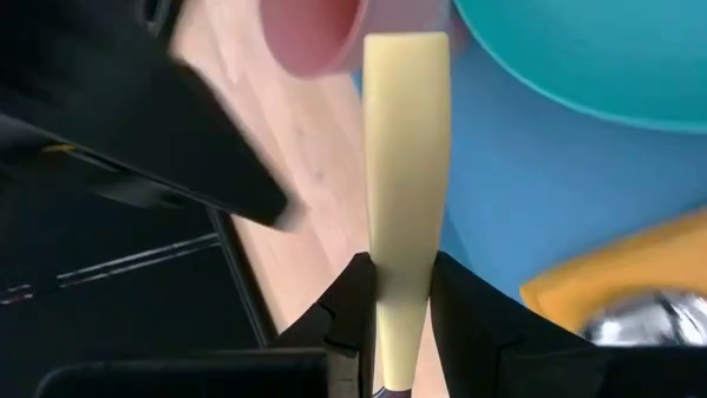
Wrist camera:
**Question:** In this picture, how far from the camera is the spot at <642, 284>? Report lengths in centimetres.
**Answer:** That's 18.3 centimetres.

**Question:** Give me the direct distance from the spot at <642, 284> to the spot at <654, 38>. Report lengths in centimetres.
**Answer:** Just about 11.5 centimetres.

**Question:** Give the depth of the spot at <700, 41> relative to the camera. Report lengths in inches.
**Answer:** I'd estimate 6.0 inches.

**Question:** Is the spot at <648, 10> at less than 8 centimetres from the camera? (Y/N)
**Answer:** N

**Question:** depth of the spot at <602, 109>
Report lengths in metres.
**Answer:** It's 0.159 metres away.

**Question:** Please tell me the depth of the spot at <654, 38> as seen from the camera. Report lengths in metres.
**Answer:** Looks like 0.164 metres.

